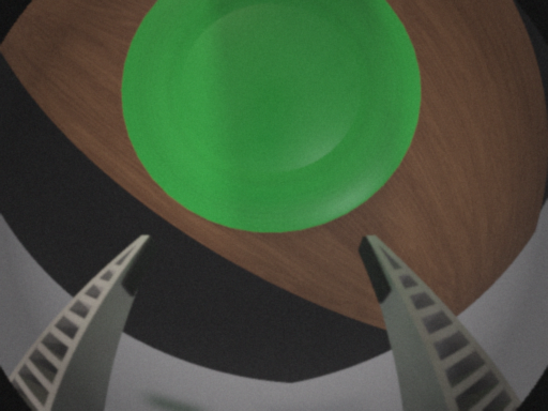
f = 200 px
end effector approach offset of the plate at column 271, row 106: 7.8 centimeters.
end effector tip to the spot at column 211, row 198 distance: 7.8 centimeters.
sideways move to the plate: Right: 0.8 centimeters.
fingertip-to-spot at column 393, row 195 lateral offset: Right: 11.9 centimeters.
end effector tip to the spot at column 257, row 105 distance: 9.3 centimeters.
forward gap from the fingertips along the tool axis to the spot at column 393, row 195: 7.9 centimeters.
